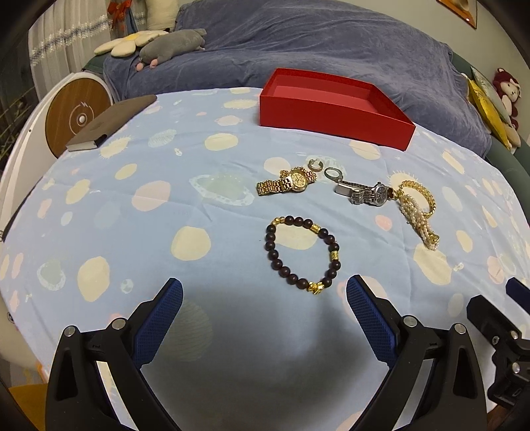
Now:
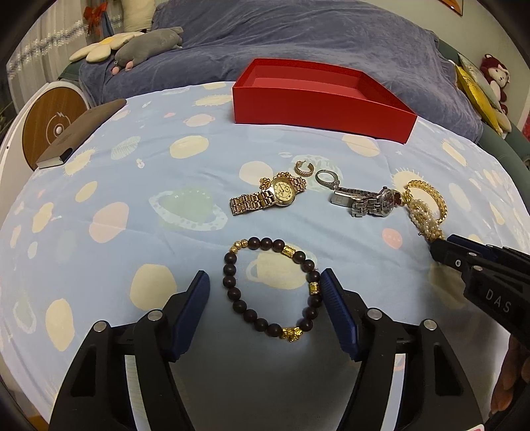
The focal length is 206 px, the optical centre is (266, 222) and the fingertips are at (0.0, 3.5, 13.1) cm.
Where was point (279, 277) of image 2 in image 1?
[293, 241]
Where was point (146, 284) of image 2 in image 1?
[186, 242]
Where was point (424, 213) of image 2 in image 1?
[411, 206]
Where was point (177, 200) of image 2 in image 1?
[213, 182]
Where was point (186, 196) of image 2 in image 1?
[221, 179]
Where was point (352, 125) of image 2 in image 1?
[359, 133]
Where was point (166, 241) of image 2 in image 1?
[205, 211]
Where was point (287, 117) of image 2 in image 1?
[304, 124]
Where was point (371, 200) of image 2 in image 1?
[367, 191]
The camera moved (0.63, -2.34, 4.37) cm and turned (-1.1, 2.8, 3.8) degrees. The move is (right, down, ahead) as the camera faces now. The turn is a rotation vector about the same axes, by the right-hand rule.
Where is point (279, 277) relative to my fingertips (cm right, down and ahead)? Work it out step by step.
Same point in image 1: (293, 241)
Lens distortion: small
Without the rotation = (293, 241) rotated by (1.1, -2.8, -3.8) degrees = (284, 235)
Parallax in y = 235 - 277 = -42 px
Pixels from centre = 235 - 222 = 13 px
Depth = (focal length * move down - pixels from centre * move ahead) / parallax = (206 * (-2.34) - 13 * 4.37) / (-42) = (-482.04 - 56.81) / (-42) = -538.85 / (-42) = 12.8 cm
Right of the camera = (x - centre x) * depth / focal length = (279 - 266) * 12.8 / 206 = 0.8 cm
Down from the camera = (y - centre y) * depth / focal length = (277 - 222) * 12.8 / 206 = 3.4 cm
Offset = (right, down, depth) - fingertips = (0.8, 3.4, 12.8) - (0.0, 3.5, 13.1) = (0.8, -0.1, -0.3) cm
Is that point where the fingertips would close? yes
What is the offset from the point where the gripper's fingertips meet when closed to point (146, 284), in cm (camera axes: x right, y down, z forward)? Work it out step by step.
Same point in image 1: (186, 242)
Lens distortion: too large to triangulate
Depth by eye ~ 11.5 cm
Right of the camera ~ -7.9 cm
Down from the camera ~ 4.1 cm
Offset = (right, down, depth) - fingertips = (-7.9, 4.1, 11.5) - (0.0, 3.5, 13.1) = (-7.9, 0.6, -1.6) cm
Is that point where the fingertips would close? no
